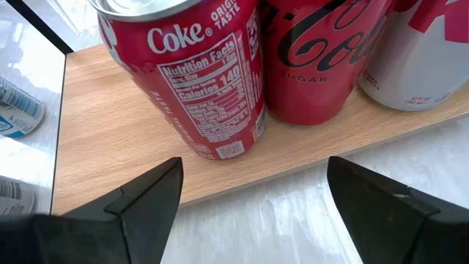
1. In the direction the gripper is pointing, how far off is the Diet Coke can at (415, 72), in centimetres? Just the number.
4.6
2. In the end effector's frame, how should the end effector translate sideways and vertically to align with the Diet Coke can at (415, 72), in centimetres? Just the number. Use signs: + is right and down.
[+9.6, -4.0]
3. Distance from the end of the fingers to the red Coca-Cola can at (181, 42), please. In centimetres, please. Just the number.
6.3
